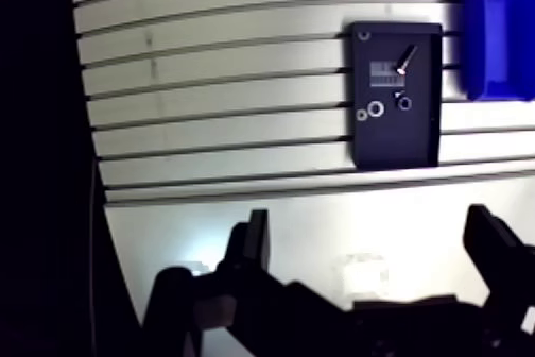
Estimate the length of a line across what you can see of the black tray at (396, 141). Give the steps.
Physical size ≈ 13.8 cm
Edge pixels: (347, 96), (441, 96)
Apparent size = 441 - 347 = 94 px
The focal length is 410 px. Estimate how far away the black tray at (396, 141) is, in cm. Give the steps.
Distance from the camera = focal length × physical size / apparent size = 410 × 13.8 / 94 = 60.2 cm
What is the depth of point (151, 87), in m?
0.572
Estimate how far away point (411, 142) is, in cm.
59.1
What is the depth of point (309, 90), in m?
0.573
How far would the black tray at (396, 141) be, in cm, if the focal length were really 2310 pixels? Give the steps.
Distance from the camera = focal length × physical size / apparent size = 2310 × 13.8 / 94 = 339.1 cm
